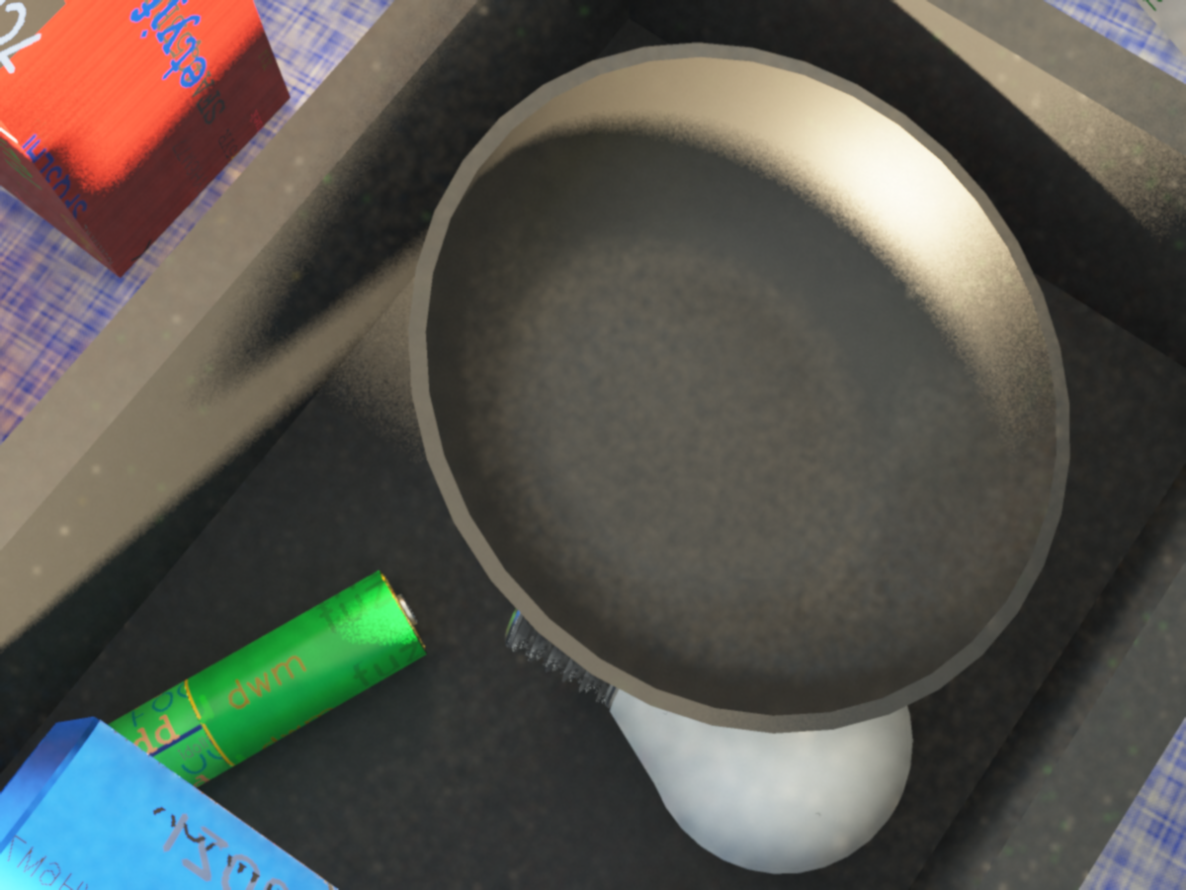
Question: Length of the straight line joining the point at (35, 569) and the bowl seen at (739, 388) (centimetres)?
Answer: The distance of the point at (35, 569) from the bowl seen at (739, 388) is about 14.2 centimetres.

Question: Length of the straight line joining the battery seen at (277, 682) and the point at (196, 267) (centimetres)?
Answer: The distance of the battery seen at (277, 682) from the point at (196, 267) is about 8.8 centimetres.

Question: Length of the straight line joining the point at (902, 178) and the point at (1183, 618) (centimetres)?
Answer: The distance of the point at (902, 178) from the point at (1183, 618) is about 10.2 centimetres.

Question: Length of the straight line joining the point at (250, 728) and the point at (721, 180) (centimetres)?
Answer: The distance of the point at (250, 728) from the point at (721, 180) is about 14.9 centimetres.

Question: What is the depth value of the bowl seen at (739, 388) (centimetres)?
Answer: From the look of it, the bowl seen at (739, 388) is 31.4 centimetres from the camera.

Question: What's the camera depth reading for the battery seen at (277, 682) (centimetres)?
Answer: Looking through the camera, the battery seen at (277, 682) is about 32.2 centimetres away.

